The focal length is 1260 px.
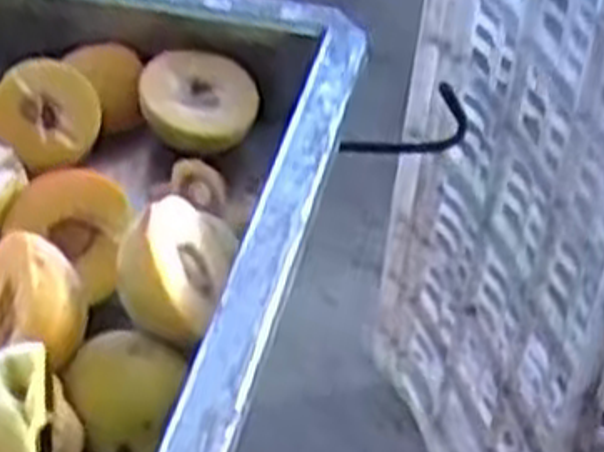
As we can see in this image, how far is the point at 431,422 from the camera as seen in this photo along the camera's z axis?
0.974m

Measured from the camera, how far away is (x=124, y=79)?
2.114 feet

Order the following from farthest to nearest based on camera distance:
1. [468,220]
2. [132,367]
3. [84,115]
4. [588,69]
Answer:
[468,220]
[588,69]
[84,115]
[132,367]

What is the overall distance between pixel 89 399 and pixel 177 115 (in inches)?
7.50

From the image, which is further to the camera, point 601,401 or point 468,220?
point 468,220

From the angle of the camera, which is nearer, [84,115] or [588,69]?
[84,115]

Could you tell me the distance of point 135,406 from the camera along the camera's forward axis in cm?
47.9

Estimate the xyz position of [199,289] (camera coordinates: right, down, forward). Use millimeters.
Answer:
(-42, 26, 512)

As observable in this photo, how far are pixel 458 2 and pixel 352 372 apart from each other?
15.50 inches

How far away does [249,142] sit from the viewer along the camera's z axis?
0.660 m

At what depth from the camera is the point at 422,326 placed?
3.230 ft

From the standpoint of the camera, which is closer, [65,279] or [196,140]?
[65,279]

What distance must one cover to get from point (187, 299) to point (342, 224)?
2.298 feet

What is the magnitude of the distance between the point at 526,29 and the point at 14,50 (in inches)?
11.91

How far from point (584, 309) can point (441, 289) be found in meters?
0.220

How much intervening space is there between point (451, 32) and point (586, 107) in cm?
16.5

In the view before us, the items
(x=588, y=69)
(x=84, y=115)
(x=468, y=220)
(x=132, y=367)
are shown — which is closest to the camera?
(x=132, y=367)

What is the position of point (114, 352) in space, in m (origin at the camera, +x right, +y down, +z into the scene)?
(-0.074, 0.050, 0.491)

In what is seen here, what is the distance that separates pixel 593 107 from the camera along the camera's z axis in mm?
692

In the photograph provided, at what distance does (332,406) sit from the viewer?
1.090m

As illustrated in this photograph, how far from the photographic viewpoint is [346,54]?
0.620 m

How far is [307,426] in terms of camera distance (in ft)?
3.580

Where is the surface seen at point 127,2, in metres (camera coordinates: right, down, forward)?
(-0.091, -0.117, 0.659)
